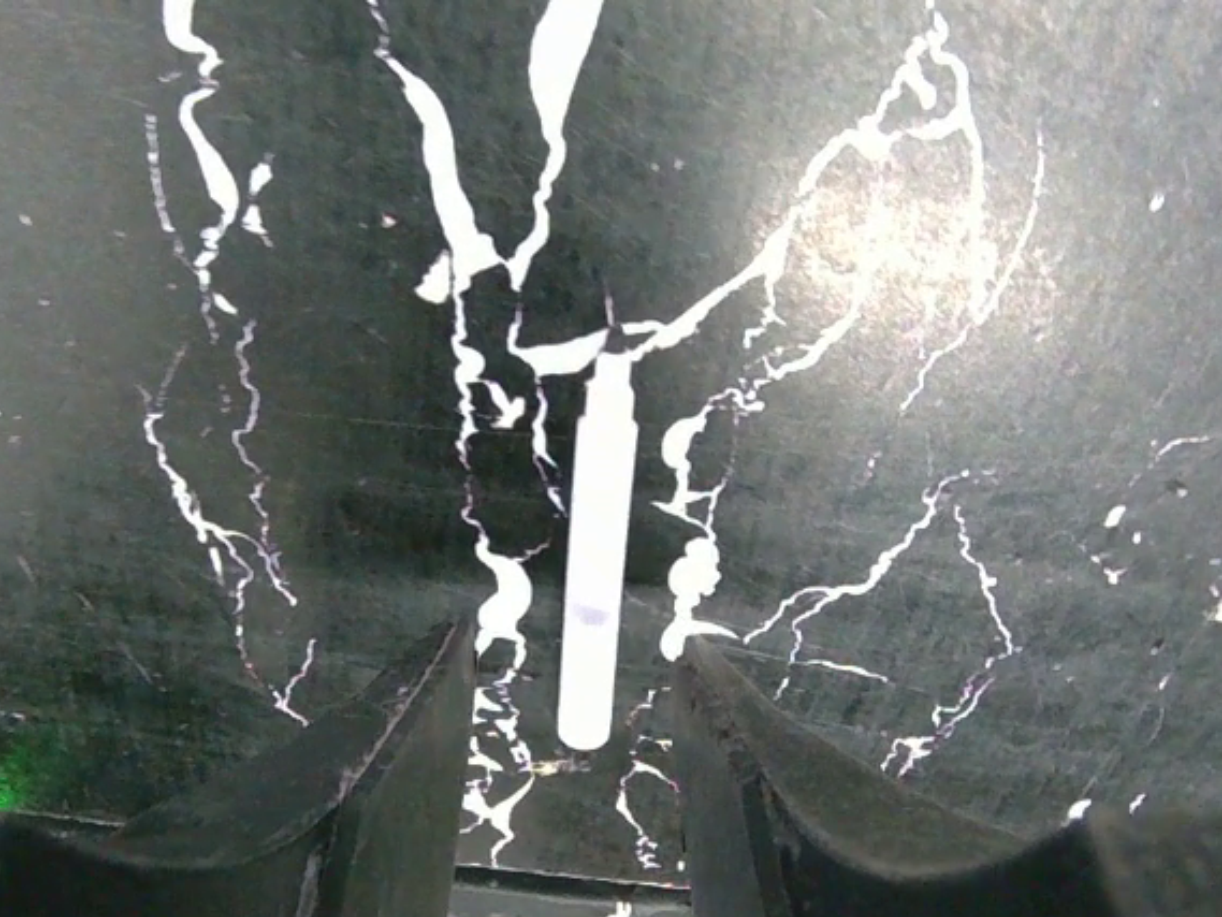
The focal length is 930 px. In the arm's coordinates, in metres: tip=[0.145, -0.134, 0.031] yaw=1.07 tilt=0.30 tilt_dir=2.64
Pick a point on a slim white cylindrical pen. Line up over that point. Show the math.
Slim white cylindrical pen: pixel (598, 535)
Where the gripper would land: (569, 587)
Gap right in the image ~ 0.005 m
Gap up in the image ~ 0.010 m
Image right, in the arm's axes = (cos(yaw), sin(yaw)) = (cos(1.07), sin(1.07)) = (0.480, 0.877)
Image up, in the arm's axes = (-sin(yaw), cos(yaw)) = (-0.877, 0.480)
Move = gap right * image right + gap up * image up = 0.005 * (0.480, 0.877) + 0.010 * (-0.877, 0.480) = (-0.006, 0.009) m
New position = tip + move = (0.145, -0.134) + (-0.006, 0.009) = (0.139, -0.125) m
Length of the move = sqrt((-0.006)**2 + 0.009**2) = 0.011 m
Lined up before the move (within 0.02 m)? 0.011 < 0.02, so yes
